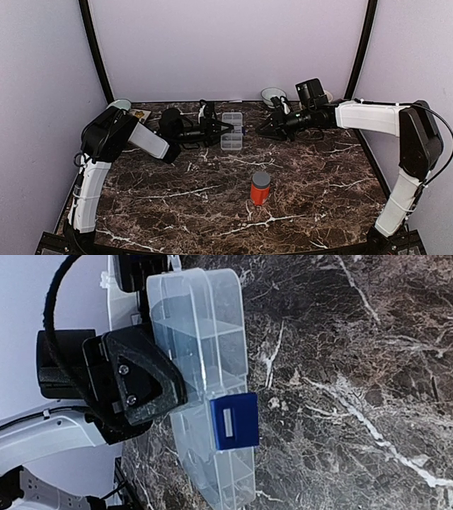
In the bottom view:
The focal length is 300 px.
For a two-finger grasp, how wide is the blue latch at (x=235, y=421)?
0.019 metres, roughly.
How far does the camera sit from the blue latch at (x=235, y=421)?
Approximately 0.126 metres.
